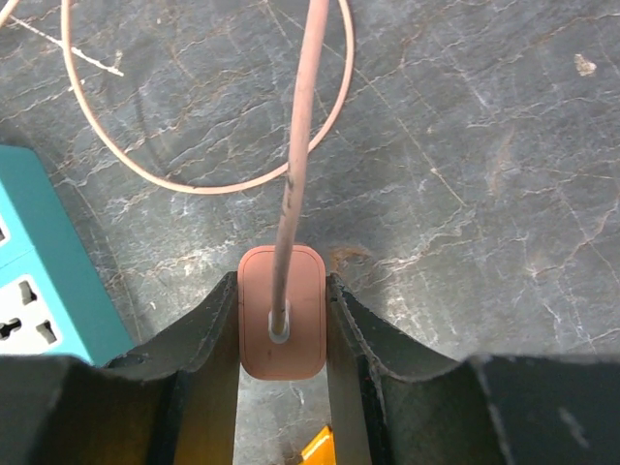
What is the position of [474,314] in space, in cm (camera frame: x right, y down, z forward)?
(7.1, 3.5, 18.4)

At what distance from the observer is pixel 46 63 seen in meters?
0.197

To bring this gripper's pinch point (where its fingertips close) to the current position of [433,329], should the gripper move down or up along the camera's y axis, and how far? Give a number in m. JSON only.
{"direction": "down", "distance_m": 0.026}

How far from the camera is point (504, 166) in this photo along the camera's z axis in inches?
7.06

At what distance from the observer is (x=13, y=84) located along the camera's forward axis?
0.199m

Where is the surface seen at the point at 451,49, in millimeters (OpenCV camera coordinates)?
(59, -77, 178)

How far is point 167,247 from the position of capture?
0.196m

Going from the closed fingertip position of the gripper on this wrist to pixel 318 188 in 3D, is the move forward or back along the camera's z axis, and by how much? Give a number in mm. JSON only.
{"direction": "forward", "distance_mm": 38}

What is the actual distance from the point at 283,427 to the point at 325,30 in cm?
18.2

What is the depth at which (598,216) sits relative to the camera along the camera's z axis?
0.177 m

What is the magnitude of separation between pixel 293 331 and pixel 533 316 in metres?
0.112

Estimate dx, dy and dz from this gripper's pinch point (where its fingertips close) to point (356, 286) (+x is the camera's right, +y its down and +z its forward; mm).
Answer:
(30, 7, 39)

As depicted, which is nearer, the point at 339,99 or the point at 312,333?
the point at 312,333

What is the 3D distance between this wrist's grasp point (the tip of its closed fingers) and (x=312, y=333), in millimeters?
25

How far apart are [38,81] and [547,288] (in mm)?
254

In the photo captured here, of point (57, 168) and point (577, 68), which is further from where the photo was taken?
point (57, 168)

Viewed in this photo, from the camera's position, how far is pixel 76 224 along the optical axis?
0.201m

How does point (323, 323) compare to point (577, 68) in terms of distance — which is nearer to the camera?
point (323, 323)

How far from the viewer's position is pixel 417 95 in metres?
0.181

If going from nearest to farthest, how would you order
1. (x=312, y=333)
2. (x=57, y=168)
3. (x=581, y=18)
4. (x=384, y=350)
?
(x=384, y=350) < (x=312, y=333) < (x=581, y=18) < (x=57, y=168)

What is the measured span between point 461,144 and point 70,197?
0.605 feet

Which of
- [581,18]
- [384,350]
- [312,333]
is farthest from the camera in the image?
[581,18]

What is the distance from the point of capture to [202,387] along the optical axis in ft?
0.252

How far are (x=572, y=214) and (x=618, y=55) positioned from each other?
0.065m

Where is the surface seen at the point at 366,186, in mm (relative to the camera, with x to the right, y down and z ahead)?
(25, -20, 185)

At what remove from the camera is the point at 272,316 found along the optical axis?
0.126m
